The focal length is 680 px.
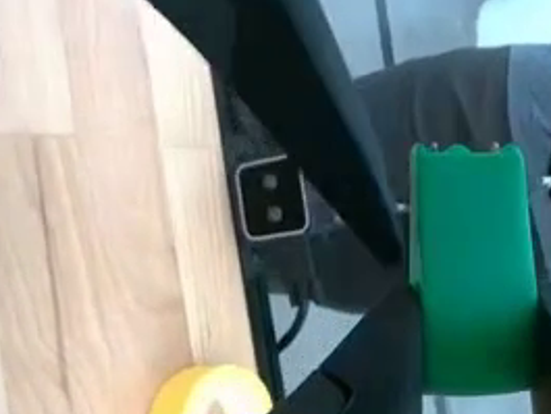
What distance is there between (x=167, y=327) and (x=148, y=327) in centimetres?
1.0

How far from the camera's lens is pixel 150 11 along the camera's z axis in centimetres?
37.2

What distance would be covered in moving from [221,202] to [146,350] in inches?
3.64

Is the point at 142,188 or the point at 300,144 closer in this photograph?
the point at 300,144

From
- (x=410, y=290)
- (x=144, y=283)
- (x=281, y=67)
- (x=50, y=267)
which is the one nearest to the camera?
(x=281, y=67)

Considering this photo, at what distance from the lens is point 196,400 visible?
0.324m

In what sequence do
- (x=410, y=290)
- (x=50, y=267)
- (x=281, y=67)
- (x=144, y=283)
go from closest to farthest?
(x=281, y=67), (x=410, y=290), (x=50, y=267), (x=144, y=283)

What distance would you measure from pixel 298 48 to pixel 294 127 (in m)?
0.010

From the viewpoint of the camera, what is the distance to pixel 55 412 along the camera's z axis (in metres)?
0.301

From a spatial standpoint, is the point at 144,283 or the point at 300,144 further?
the point at 144,283

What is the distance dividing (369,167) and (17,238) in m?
0.243

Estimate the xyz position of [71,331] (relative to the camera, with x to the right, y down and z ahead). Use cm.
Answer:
(-8.5, 5.3, 31.2)

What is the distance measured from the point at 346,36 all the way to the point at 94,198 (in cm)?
187.2

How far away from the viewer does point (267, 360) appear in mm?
399

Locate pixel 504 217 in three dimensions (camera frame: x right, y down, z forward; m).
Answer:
(0.035, 0.002, 0.099)

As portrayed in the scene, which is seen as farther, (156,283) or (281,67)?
(156,283)

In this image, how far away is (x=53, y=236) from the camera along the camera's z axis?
1.027 feet

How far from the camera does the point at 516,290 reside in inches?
3.76

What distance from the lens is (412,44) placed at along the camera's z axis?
2.433m

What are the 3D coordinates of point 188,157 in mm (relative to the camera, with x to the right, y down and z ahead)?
(-45, -27, 377)

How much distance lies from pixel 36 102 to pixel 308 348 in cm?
20.7

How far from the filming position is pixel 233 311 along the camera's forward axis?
385mm

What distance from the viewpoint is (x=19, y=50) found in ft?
1.029
